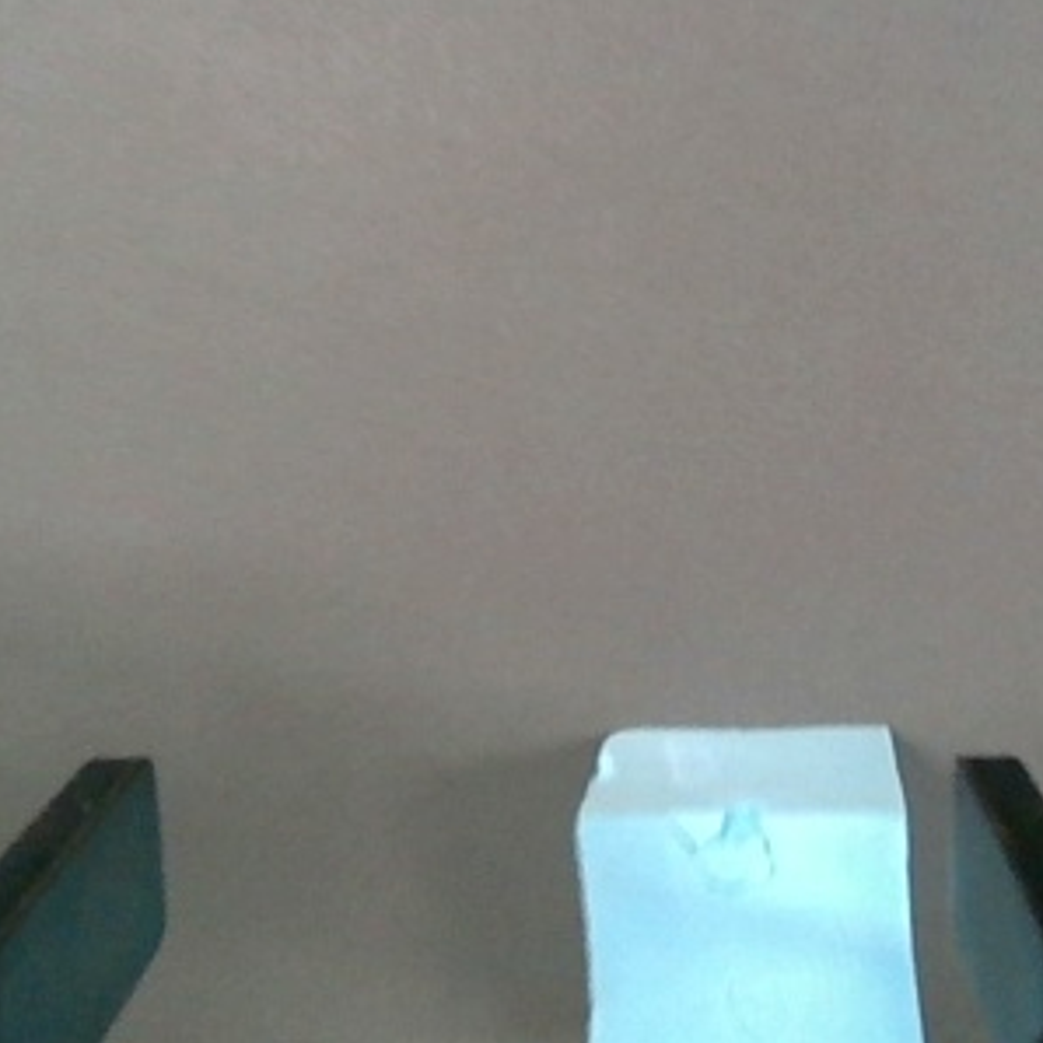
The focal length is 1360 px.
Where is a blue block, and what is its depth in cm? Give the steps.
Position in the image: (750, 936)
Opposite edges: (587, 949), (912, 933)
Size in the image = √((912 - 587)² + (949 - 933)²) = 325 px
Physical size ≈ 5.6 cm
Distance from the camera = focal length · physical size / size in the image = 1360 · 5.6 / 325 = 23.4 cm
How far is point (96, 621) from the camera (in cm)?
31.1
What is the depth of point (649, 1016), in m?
0.232
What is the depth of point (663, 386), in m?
0.300
